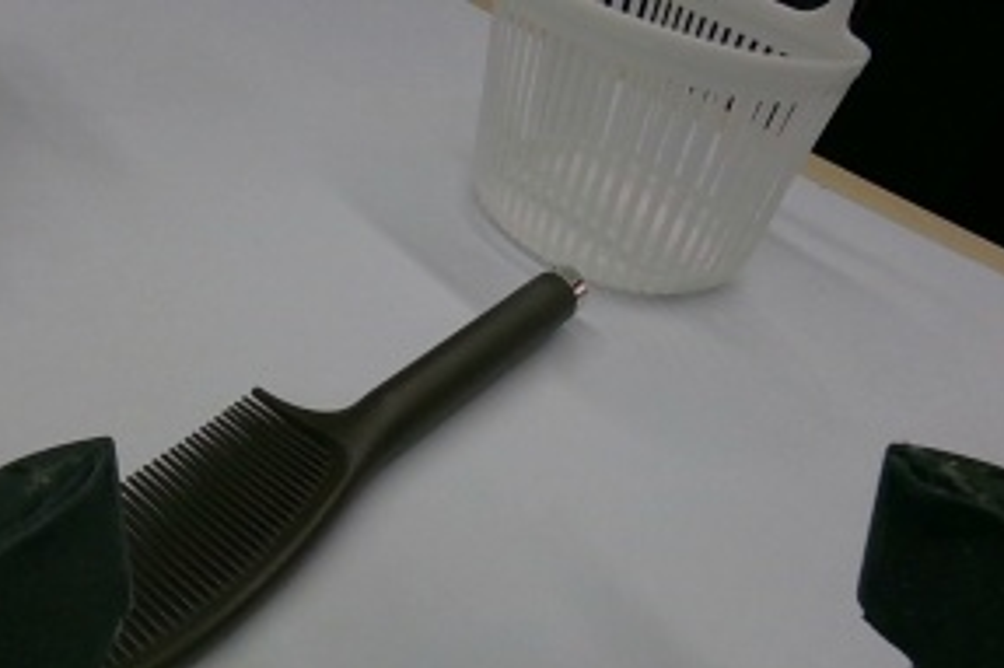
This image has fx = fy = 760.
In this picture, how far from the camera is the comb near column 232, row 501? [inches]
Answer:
7.4 inches.
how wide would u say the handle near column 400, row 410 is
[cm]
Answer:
1.8 centimetres.
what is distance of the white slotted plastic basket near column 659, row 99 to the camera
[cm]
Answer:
24.2 centimetres.
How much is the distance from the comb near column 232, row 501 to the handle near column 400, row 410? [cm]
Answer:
5.3 centimetres.
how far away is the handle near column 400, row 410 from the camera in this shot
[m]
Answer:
0.212 metres.
